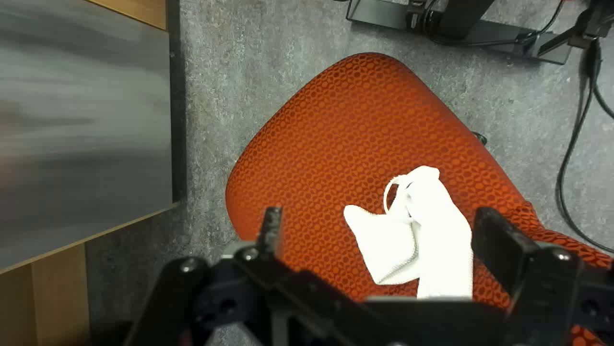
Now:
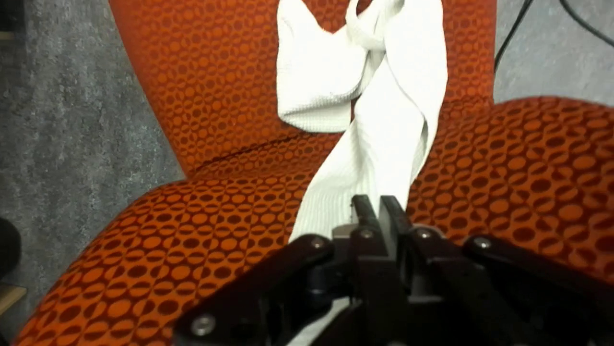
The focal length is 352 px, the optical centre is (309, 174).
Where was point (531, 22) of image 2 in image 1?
[587, 138]
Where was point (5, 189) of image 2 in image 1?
hidden
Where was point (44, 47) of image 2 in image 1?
[198, 207]
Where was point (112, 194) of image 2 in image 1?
hidden
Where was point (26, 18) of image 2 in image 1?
[188, 190]
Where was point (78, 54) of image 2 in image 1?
[219, 209]
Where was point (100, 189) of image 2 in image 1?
hidden
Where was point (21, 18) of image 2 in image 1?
[185, 190]
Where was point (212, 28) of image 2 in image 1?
[311, 224]
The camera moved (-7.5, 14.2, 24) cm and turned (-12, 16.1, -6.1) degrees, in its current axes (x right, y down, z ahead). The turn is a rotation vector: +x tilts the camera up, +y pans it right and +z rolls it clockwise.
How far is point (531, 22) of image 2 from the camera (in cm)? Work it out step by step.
In image 1: (587, 138)
Lens distortion: small
With the camera's turn undone = (587, 138) rotated by (12, -16.1, 6.1) degrees = (464, 94)
Disparity in y = 94 − 22 = 72 px
Pixels from centre = 94 − 174 = -80 px
Depth = (focal length × move down − pixels from centre × move ahead) / disparity = (352 × 14.2 − (-80) × 24) / 72 = (4998.4 − (-1920)) / 72 = 6918.4 / 72 = 96.1 cm
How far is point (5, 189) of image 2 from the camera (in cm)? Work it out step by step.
In image 1: hidden, so can't triangulate
Depth by eye ≈ 112.7 cm
